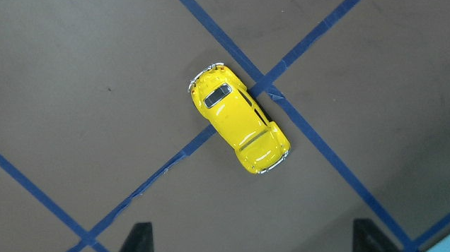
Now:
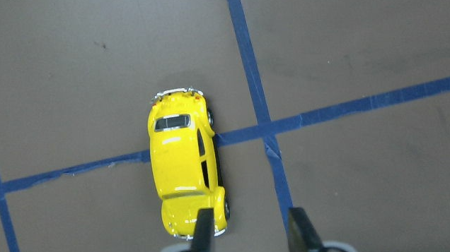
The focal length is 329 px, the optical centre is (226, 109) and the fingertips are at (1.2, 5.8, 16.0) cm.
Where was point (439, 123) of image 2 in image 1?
[378, 13]
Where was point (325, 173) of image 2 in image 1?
[319, 90]
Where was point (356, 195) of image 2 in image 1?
[348, 93]
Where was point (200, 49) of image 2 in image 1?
[185, 52]
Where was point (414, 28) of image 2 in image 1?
out of view
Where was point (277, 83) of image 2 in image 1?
[254, 46]
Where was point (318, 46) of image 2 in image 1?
[269, 4]
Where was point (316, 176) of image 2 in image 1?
[315, 96]
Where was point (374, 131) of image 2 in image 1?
[338, 42]
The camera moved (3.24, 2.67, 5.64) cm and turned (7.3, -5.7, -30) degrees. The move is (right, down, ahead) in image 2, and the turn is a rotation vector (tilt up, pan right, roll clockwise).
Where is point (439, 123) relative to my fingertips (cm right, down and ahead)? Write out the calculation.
In image 1: (378, 13)
Lens distortion: small
With the camera's turn undone = (378, 13) rotated by (-7.3, 5.7, 30) degrees = (435, 151)
Disparity in y = 151 - 123 = 28 px
Pixels from centre = 151 - 109 = 42 px
Depth = (focal length × move down - pixels from centre × move ahead) / disparity = (329 × 2.67 - 42 × 5.64) / 28 = (878.43 - 236.88) / 28 = 641.55 / 28 = 22.9 cm
Right of the camera = (x - centre x) × depth / focal length = (439 - 226) × 22.9 / 329 = 14.8 cm
Down from the camera = (y - centre y) × depth / focal length = (123 - 109) × 22.9 / 329 = 1.0 cm
From the fingertips = (right, down, depth) - fingertips = (14.8, 1.0, 22.9) - (1.2, 5.8, 16.0) = (13.6, -4.8, 6.9) cm
Between the fingers? no
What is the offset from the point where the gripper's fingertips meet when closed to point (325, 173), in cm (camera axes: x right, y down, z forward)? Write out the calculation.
In image 1: (319, 90)
Lens distortion: small
With the camera's turn undone = (319, 90) rotated by (-7.3, 5.7, 30) degrees = (341, 190)
Disparity in y = 190 - 173 = 17 px
Pixels from centre = 190 - 109 = 81 px
Depth = (focal length × move down - pixels from centre × move ahead) / disparity = (329 × 2.67 - 81 × 5.64) / 17 = (878.43 - 456.84) / 17 = 421.59 / 17 = 24.8 cm
Right of the camera = (x - centre x) × depth / focal length = (325 - 226) × 24.8 / 329 = 7.5 cm
Down from the camera = (y - centre y) × depth / focal length = (173 - 109) × 24.8 / 329 = 4.8 cm
From the fingertips = (right, down, depth) - fingertips = (7.5, 4.8, 24.8) - (1.2, 5.8, 16.0) = (6.3, -1.0, 8.8) cm
Between the fingers? no
